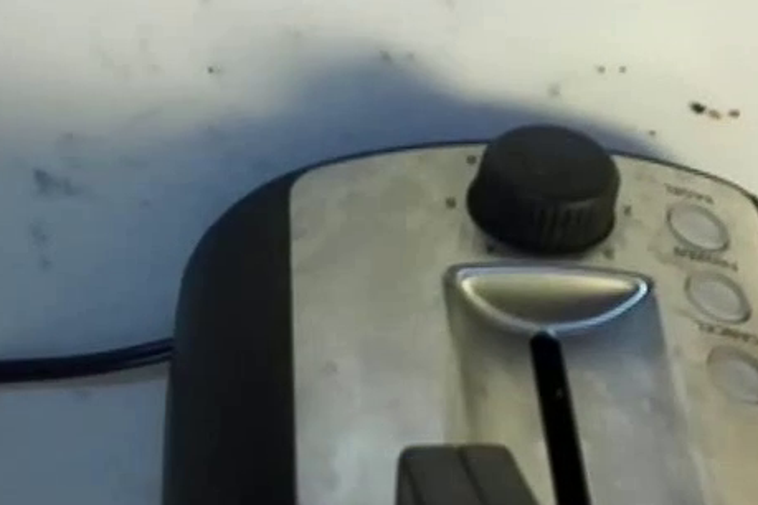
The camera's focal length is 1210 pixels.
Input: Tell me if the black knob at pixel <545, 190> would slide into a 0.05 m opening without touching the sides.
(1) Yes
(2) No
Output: (1) Yes
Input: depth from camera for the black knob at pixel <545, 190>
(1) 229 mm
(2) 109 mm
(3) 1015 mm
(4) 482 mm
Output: (1) 229 mm
